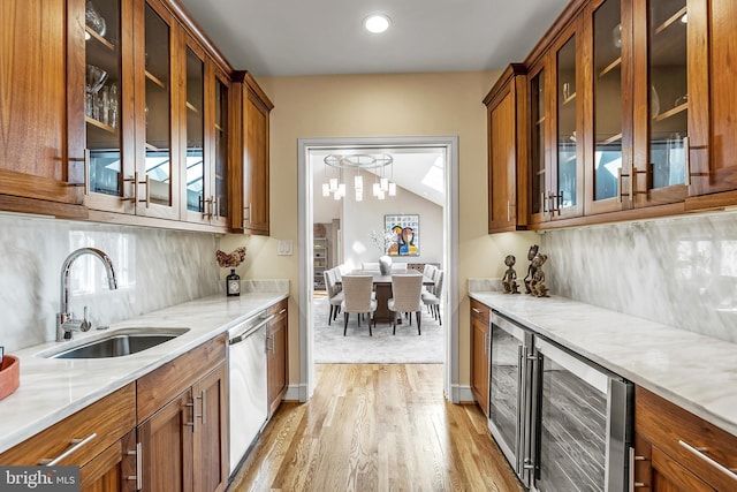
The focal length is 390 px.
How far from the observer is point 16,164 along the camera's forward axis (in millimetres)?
1015

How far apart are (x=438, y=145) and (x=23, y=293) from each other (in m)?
2.73

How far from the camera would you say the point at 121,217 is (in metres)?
1.52

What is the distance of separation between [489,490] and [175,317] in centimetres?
190

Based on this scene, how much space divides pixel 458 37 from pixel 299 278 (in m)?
2.16

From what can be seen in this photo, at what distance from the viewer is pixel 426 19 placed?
2.43 meters

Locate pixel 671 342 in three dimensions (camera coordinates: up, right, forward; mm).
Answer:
(-372, 1167, 1490)

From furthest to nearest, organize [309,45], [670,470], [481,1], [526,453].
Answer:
[309,45], [481,1], [526,453], [670,470]

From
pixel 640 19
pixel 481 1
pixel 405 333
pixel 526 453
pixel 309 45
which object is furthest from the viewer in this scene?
pixel 405 333

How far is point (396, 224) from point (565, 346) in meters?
9.42

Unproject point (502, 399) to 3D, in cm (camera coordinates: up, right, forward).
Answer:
(-93, 81, 235)

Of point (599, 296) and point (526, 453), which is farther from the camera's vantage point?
point (599, 296)

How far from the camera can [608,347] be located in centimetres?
141

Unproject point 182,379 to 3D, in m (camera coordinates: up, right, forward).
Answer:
(-0.52, -0.73, 1.51)

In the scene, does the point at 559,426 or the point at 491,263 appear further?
the point at 491,263

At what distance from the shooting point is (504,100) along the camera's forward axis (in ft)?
9.23

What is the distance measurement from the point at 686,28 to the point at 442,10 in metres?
1.42

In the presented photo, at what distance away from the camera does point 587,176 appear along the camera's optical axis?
1904mm

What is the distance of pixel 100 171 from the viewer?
1.41m

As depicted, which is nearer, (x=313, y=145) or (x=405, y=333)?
(x=313, y=145)

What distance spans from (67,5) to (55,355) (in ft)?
3.91

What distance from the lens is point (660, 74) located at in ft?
4.67

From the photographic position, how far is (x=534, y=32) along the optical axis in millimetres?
2629
